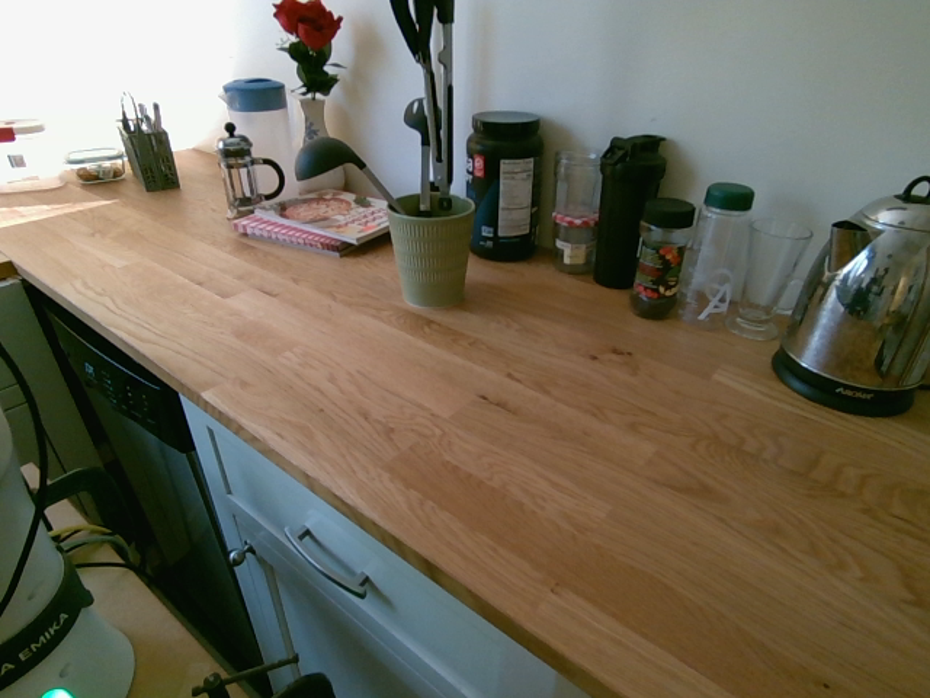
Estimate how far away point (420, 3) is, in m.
0.668
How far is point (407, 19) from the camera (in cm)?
68.5
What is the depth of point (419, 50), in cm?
70.9
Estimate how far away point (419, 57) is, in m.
0.716
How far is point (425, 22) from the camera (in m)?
0.683
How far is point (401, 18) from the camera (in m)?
0.685
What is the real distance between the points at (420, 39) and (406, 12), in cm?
3.4
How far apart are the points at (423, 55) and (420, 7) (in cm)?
5.4
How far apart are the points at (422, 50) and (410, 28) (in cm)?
2.7
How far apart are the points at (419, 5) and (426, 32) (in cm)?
3.1
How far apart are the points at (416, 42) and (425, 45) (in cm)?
1.1
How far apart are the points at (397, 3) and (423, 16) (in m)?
0.033
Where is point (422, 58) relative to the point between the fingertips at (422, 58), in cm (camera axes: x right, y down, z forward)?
0.1, 0.6, -1.2
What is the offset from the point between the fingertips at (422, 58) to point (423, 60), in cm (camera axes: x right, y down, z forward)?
0.3, 0.7, -1.1
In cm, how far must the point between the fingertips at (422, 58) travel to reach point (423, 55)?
1.6
